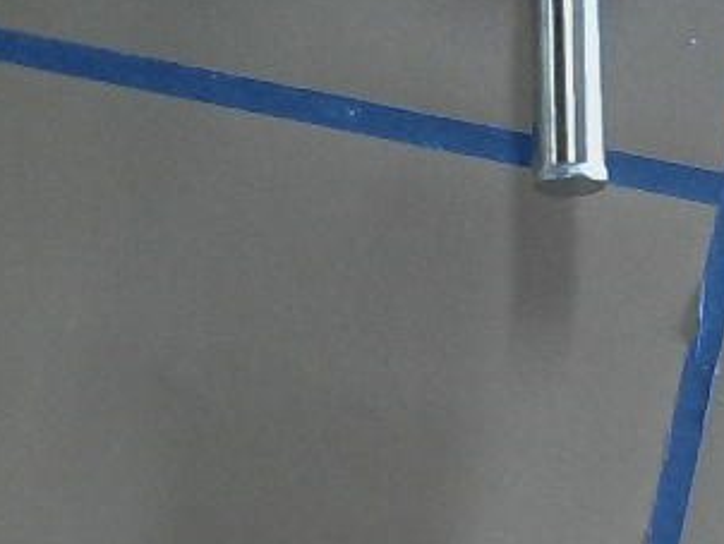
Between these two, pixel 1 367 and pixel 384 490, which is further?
pixel 1 367

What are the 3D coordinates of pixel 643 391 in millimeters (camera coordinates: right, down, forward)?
(83, 35, 320)

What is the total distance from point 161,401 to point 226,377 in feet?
0.069

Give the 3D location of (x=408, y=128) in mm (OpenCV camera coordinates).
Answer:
(14, -43, 337)

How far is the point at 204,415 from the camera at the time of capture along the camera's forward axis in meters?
0.342

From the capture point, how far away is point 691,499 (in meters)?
0.316

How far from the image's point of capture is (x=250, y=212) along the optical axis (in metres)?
0.344

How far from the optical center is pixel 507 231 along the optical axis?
331 millimetres

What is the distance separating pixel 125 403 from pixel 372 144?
10.8 centimetres

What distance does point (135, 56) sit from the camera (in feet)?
1.159

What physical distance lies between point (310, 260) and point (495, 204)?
58mm

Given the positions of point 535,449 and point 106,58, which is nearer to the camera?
point 535,449

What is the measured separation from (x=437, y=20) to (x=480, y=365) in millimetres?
104

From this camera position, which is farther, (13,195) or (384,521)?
(13,195)

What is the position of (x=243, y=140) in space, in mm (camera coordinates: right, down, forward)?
(-35, -39, 346)

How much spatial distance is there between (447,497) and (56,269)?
0.137 meters

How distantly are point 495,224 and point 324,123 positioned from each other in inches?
2.33

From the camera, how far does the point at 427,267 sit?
334 millimetres

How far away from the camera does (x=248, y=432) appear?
1.114 ft

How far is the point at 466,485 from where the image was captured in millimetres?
327

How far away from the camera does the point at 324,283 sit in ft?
1.112
